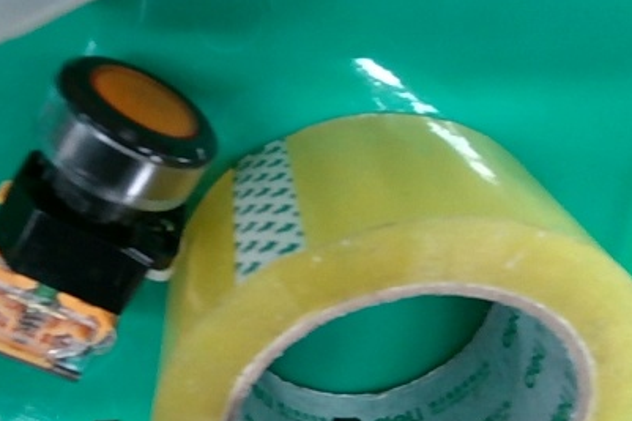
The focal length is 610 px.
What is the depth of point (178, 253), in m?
0.143
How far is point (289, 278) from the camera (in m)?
0.109
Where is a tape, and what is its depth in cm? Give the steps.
Position in the image: (358, 212)
Endpoints: (158, 386), (631, 277)
Size in the image = √((631 − 158)² + (386 − 277)²) = 485 px
Actual size ≈ 9.4 cm
Depth = focal length × actual size / size in the image = 610 × 9.4 / 485 = 11.8 cm
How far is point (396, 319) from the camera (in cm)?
17.7
